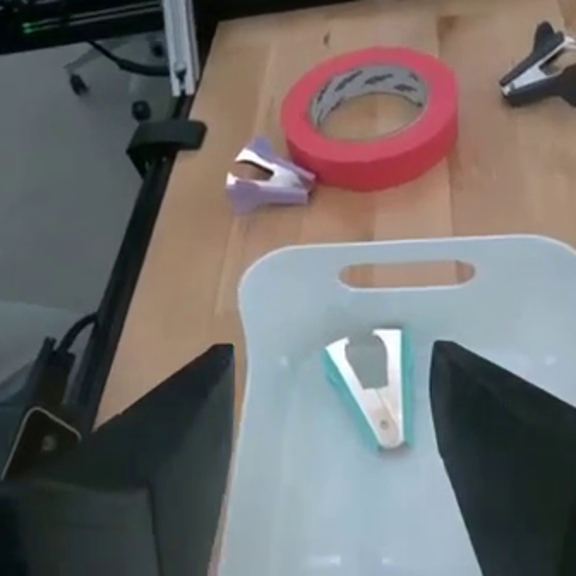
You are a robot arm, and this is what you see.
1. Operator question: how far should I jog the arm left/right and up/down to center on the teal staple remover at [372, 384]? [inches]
right 1.2 inches, down 3.4 inches
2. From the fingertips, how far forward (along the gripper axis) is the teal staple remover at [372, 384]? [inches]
5.1 inches
